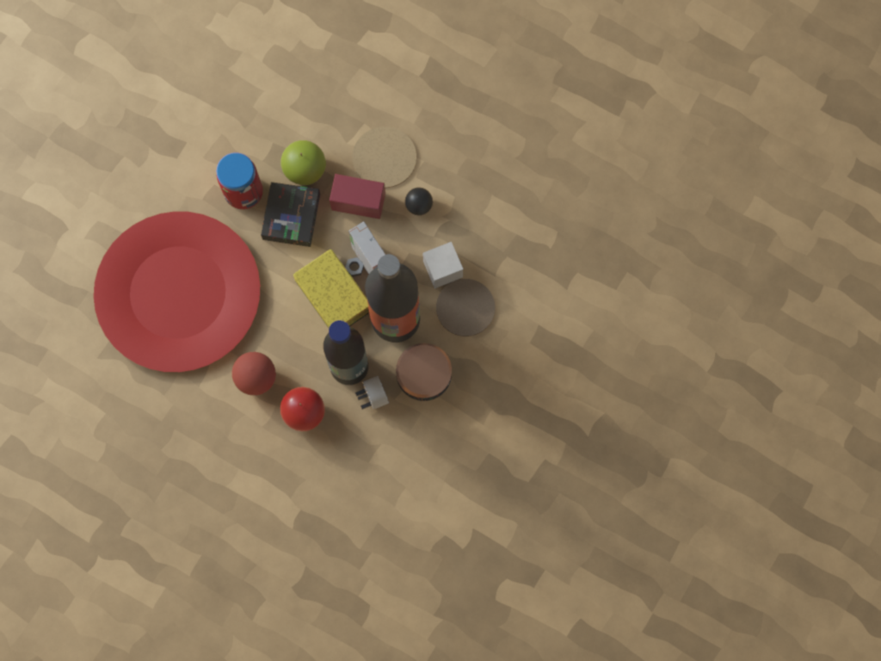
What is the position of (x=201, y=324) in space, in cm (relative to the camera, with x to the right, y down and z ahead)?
(-37.0, -1.0, 246.4)

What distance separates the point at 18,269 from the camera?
2.490 m

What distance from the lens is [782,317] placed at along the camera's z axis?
8.090 feet

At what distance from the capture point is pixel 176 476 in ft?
7.912

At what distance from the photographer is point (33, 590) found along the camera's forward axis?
237.2 centimetres

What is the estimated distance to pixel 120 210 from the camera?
2.513m

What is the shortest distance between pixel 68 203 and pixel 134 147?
5.40 inches

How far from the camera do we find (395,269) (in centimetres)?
217.4

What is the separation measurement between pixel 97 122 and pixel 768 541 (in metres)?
1.237

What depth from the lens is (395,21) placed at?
101.84 inches

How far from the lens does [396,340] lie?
244.4 cm

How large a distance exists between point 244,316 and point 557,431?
1.680 feet

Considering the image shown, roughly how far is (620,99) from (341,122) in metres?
0.450

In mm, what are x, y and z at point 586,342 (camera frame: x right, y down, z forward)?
(225, 19, 2458)
